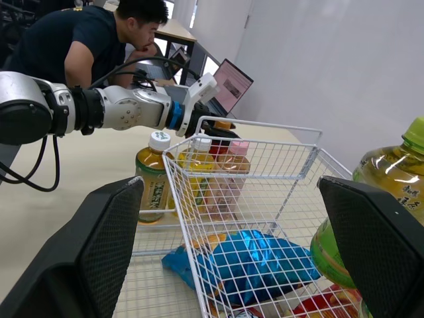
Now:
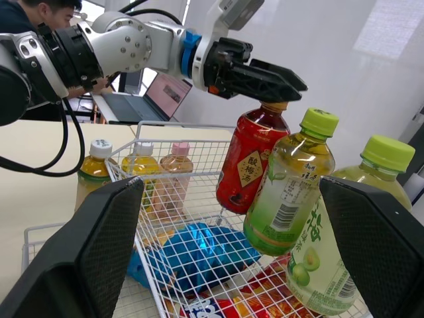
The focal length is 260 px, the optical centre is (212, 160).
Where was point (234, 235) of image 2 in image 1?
[293, 250]
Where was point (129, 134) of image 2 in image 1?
hidden
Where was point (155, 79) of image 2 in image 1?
[216, 73]
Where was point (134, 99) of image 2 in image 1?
hidden
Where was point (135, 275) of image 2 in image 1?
[182, 274]
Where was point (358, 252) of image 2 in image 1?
on the gripper
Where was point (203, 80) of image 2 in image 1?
moved
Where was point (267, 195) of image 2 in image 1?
hidden
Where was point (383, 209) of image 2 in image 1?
on the gripper
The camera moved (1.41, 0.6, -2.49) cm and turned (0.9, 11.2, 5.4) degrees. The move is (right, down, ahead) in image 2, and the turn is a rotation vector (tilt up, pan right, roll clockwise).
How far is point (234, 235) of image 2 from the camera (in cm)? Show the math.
In image 1: (293, 250)
Lens distortion: small
With the camera's turn undone = (293, 250) rotated by (-0.9, -11.2, -5.4) degrees = (248, 245)
Parallax in x = 248 − 234 = 14 px
Pixels from centre = 248 − 212 = 36 px
Depth = (focal length × move right − pixels from centre × move ahead) / parallax = (260 × 1.41 − 36 × (-2.49)) / 14 = (366.6 − (-89.64)) / 14 = 456.24 / 14 = 32.6 cm
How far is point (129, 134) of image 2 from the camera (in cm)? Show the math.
In image 1: hidden, so can't triangulate
Estimated depth ≈ 73.9 cm
